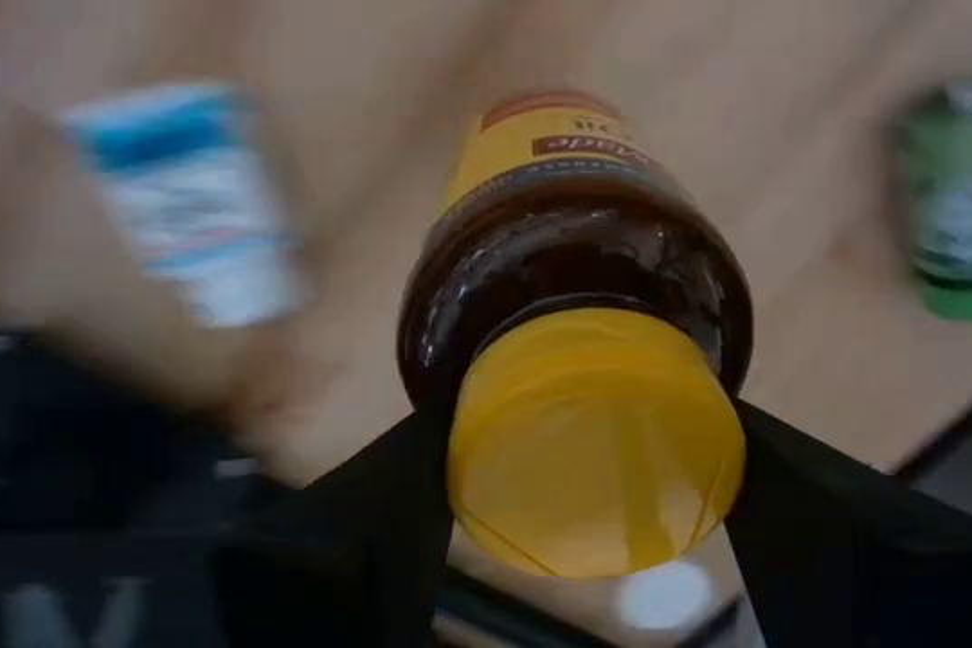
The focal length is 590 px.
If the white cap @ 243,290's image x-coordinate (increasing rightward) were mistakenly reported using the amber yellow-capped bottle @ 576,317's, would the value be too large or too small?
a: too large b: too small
a
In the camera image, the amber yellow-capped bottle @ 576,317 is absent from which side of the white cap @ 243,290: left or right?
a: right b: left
b
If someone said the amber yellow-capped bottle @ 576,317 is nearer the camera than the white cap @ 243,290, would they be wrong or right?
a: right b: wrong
a
